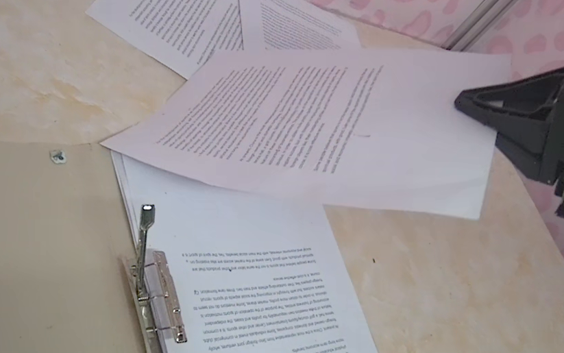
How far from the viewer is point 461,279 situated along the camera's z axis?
22.61 inches

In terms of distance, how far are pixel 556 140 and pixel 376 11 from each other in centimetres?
58.9

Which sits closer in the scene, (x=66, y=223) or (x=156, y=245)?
(x=66, y=223)

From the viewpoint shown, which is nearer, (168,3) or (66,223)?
(66,223)

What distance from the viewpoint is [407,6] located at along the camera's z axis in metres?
0.87

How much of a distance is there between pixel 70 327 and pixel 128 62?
26.8 cm

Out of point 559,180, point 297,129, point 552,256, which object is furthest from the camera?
point 552,256

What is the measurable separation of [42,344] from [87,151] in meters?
0.16

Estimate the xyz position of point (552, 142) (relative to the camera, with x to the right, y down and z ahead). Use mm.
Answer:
(169, -17, 313)

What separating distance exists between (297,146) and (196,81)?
171 mm

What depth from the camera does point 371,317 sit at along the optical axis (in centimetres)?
45.8

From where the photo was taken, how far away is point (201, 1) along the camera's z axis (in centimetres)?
59.9

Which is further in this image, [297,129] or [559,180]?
[297,129]

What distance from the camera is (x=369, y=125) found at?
0.38 m

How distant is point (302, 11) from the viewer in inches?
28.33

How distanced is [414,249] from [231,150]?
0.27m

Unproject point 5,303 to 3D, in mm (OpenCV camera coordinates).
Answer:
(-184, 79, 285)

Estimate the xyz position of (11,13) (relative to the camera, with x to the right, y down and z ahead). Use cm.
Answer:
(-24.7, -13.6, 42.8)

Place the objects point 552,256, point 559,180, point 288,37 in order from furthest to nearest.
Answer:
point 552,256 → point 288,37 → point 559,180

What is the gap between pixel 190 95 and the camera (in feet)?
1.60

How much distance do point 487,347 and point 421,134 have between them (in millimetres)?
303

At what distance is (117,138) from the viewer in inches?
16.17

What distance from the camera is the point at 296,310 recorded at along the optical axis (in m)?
0.41
